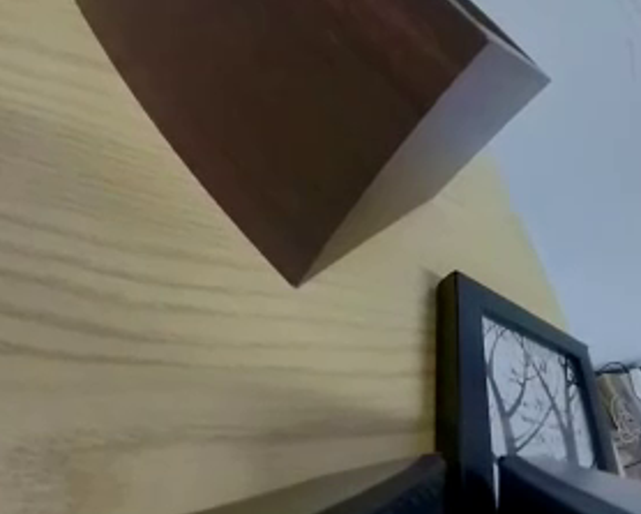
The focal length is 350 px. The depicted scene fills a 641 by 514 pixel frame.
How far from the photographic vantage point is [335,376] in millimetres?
116

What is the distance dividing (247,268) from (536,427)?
13.7 cm

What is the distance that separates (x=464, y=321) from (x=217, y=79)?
12.8 cm

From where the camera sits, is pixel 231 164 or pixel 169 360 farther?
pixel 231 164

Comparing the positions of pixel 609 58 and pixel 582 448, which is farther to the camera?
pixel 609 58

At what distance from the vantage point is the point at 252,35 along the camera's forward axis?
9.7 cm

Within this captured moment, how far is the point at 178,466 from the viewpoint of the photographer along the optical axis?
84 millimetres

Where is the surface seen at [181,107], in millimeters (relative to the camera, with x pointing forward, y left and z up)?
(128, 52, 52)

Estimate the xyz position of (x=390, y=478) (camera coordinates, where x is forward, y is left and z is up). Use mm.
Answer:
(82, -15, -58)

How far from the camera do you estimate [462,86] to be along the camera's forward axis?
7.4 centimetres

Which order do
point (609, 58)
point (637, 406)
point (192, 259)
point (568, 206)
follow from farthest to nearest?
point (637, 406)
point (568, 206)
point (609, 58)
point (192, 259)

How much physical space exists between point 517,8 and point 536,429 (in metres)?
0.38

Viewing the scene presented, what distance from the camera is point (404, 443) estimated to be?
0.356ft

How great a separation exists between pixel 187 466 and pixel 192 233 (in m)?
0.07

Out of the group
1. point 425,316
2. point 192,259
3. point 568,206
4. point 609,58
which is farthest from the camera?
point 568,206

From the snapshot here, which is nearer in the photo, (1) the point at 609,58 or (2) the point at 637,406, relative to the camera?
(1) the point at 609,58

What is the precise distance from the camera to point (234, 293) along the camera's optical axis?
0.395ft

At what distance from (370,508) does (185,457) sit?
0.159 feet

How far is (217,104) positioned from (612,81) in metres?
0.45

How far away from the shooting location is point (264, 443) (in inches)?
3.74

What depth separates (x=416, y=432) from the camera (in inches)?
4.44

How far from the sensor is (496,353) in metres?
0.14

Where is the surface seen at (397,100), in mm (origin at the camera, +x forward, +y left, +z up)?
(78, -16, 37)
